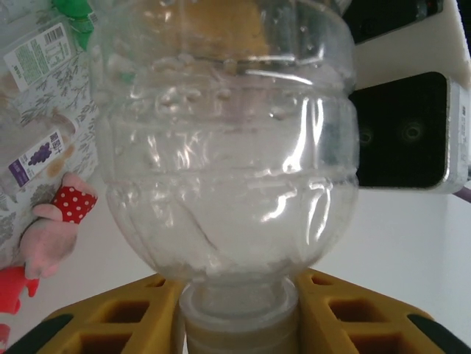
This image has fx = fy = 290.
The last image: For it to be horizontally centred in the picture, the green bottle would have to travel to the right.
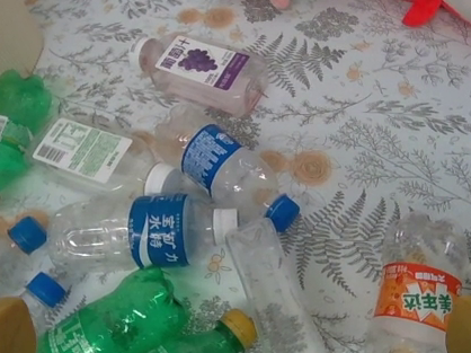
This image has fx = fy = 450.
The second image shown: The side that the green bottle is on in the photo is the left.
